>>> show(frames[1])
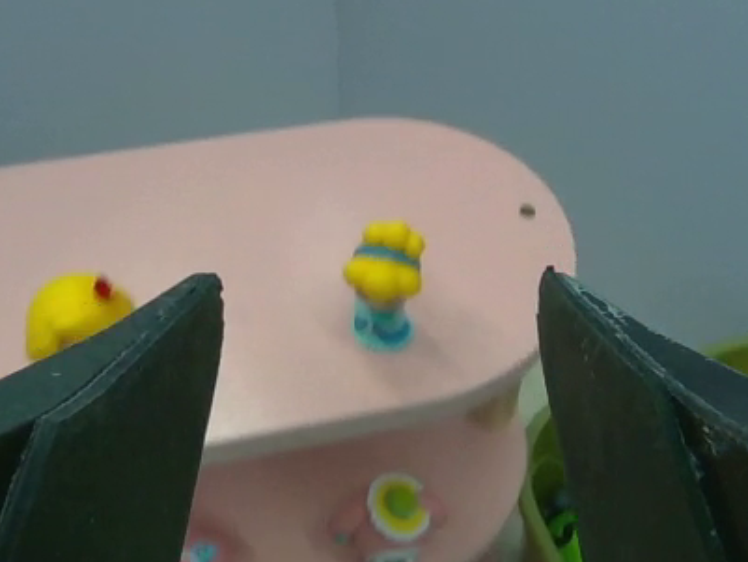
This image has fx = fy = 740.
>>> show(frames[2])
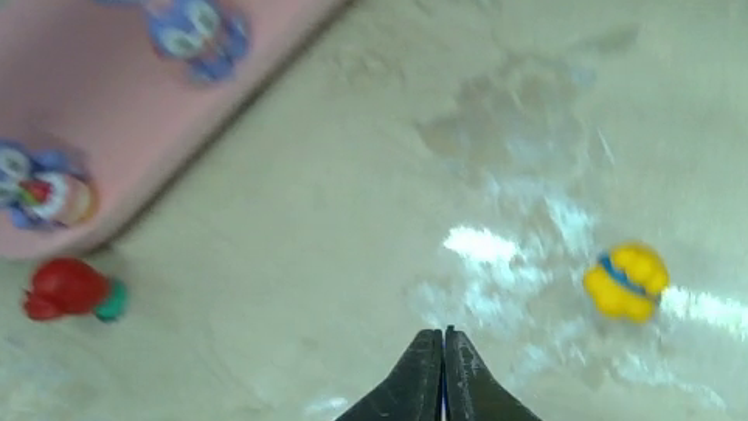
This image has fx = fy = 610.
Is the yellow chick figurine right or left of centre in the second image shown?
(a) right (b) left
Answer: a
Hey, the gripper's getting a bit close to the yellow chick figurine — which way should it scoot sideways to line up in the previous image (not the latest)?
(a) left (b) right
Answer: a
